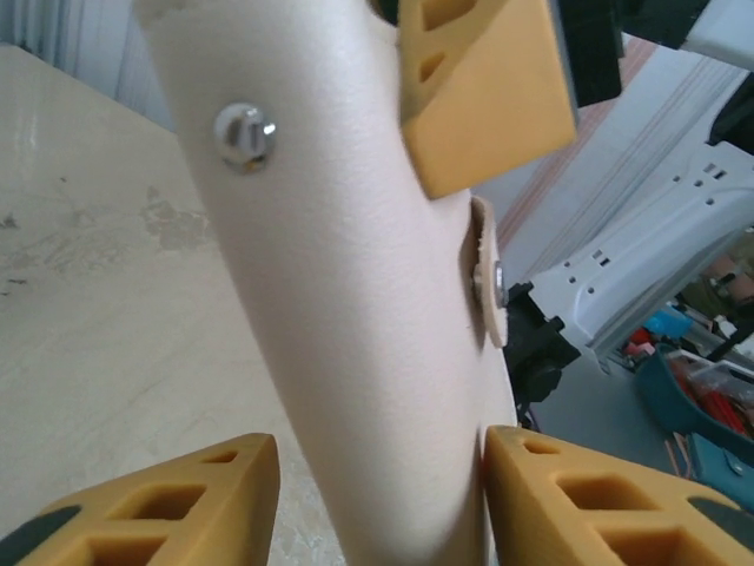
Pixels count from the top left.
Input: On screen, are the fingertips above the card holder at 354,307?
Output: No.
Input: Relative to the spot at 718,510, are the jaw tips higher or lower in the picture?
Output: Higher.
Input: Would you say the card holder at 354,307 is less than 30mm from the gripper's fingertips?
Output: No.
